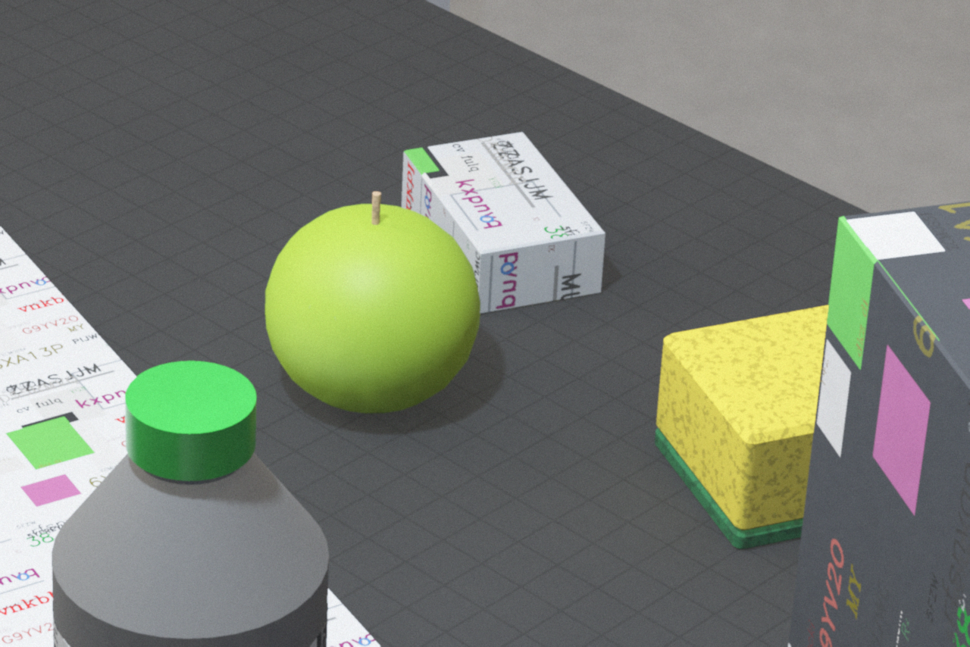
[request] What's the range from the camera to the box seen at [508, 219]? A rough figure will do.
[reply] about 109 cm
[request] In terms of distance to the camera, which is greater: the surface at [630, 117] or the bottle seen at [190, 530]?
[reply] the surface at [630, 117]
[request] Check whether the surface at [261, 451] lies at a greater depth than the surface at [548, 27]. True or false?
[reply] false
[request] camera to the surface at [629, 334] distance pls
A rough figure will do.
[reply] about 108 cm
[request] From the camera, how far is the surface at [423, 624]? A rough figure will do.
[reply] about 95 cm
